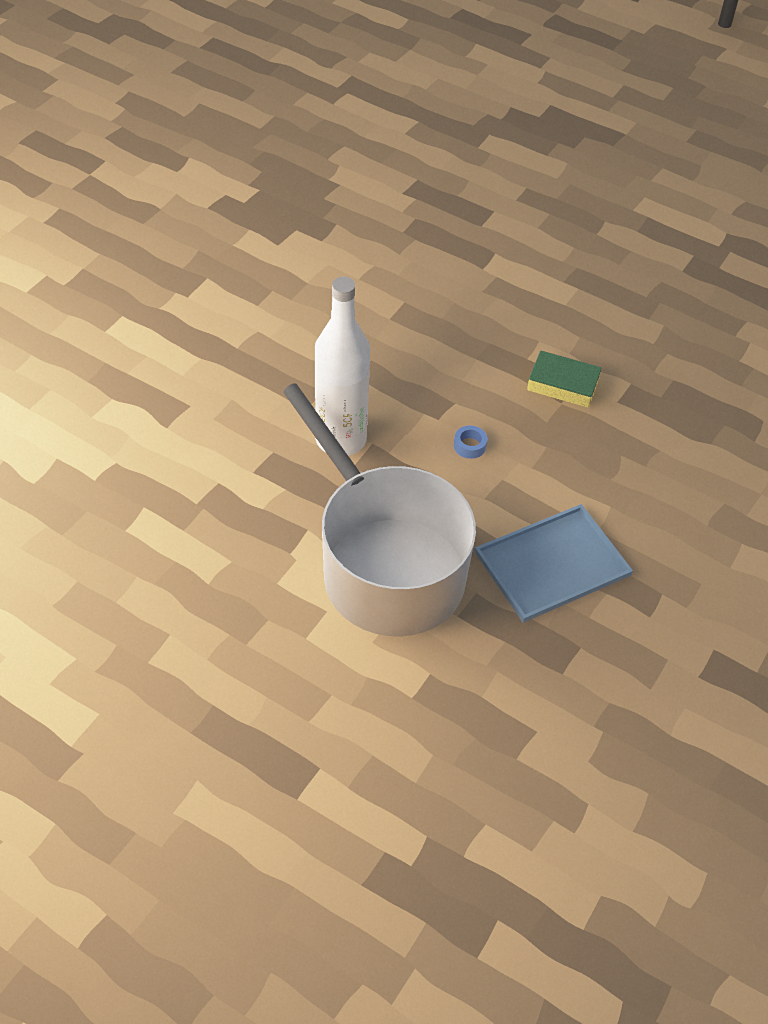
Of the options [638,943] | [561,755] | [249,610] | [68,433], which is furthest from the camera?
[68,433]

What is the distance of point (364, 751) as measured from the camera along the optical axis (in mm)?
1584

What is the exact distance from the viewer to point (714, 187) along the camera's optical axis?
229.5cm

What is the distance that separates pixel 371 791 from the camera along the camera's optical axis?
61.09 inches

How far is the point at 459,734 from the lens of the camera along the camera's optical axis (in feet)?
5.261

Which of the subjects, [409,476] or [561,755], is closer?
[561,755]

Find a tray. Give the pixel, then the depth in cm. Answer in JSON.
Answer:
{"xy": [552, 562], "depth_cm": 176.8}

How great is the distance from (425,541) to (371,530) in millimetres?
77

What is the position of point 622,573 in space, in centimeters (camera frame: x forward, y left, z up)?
(175.1, -32.7, -8.4)

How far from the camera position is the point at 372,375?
6.490ft

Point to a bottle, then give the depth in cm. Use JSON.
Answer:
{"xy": [343, 371], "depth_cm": 173.5}

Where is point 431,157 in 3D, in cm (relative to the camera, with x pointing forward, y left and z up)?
(231.7, -8.6, 64.3)

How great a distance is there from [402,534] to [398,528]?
0.012m

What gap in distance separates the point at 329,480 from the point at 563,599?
381 millimetres

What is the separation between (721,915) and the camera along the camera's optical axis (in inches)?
58.01

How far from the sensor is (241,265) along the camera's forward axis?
2121 millimetres

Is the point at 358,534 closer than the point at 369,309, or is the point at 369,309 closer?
the point at 358,534

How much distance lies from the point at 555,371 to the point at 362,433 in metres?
0.326

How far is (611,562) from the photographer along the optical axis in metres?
1.772
